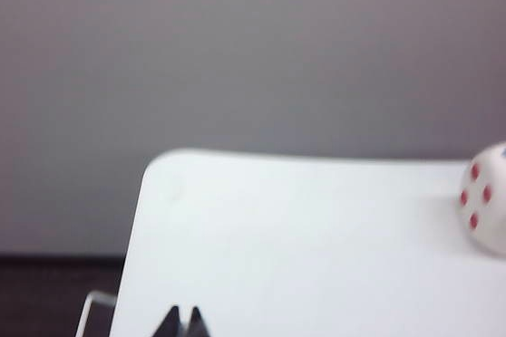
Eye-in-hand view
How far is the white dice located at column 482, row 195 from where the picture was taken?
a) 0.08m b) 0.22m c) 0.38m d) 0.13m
c
